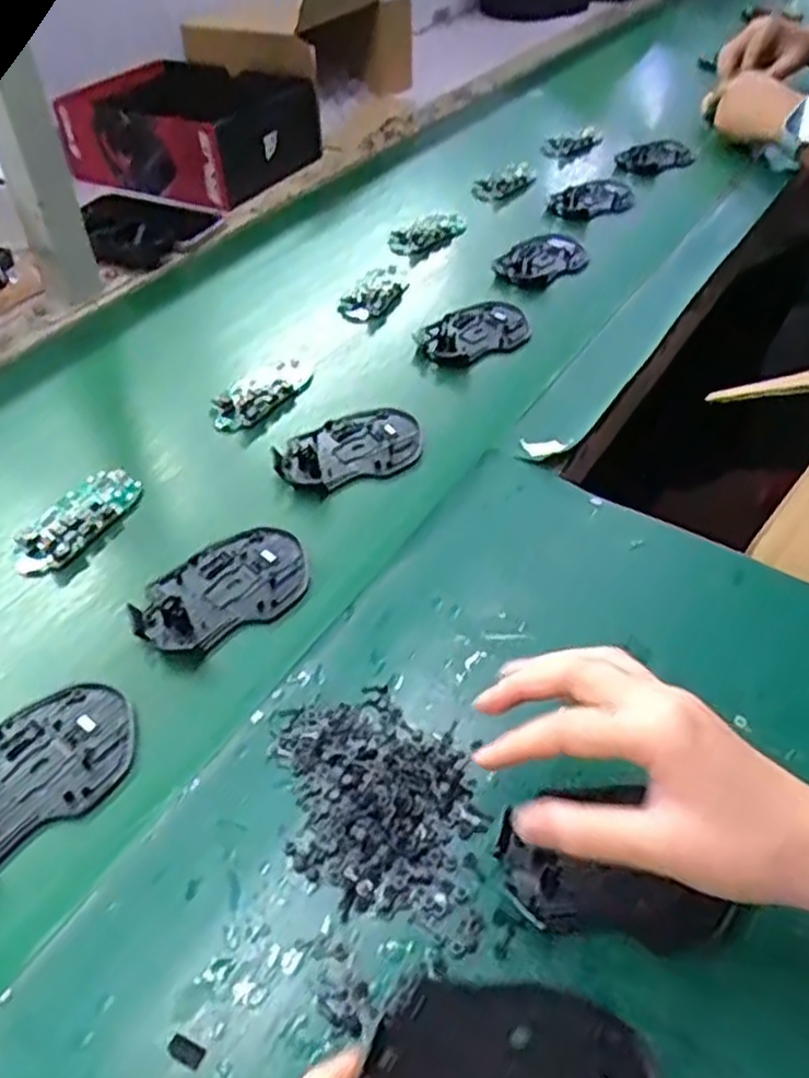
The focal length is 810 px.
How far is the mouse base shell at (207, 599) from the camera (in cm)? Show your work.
Edges: (136, 636), (304, 553)
True span ≈ 11.6 cm
Span in pixels = sqrt((304 - 136)^2 + (636 - 553)^2) = 187 px
Distance from the camera = focal length * true span / span in pixels = 810 * 11.6 / 187 = 50.2 cm
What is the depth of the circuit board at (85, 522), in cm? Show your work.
Edges: (17, 571), (132, 477)
True span ≈ 10.0 cm
Span in pixels = sqrt((132 - 17)^2 + (571 - 477)^2) = 149 px
Distance from the camera = focal length * true span / span in pixels = 810 * 10.0 / 149 = 54.4 cm
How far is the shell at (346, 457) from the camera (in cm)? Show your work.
Edges: (275, 471), (421, 432)
True span ≈ 11.2 cm
Span in pixels = sqrt((421 - 275)^2 + (471 - 432)^2) = 151 px
Distance from the camera = focal length * true span / span in pixels = 810 * 11.2 / 151 = 60.1 cm
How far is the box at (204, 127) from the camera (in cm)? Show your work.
Edges: (55, 115), (321, 152)
True span ≈ 31.0 cm
Span in pixels = sqrt((321 - 55)^2 + (152 - 115)^2) = 269 px
Distance from the camera = focal length * true span / span in pixels = 810 * 31.0 / 269 = 93.3 cm
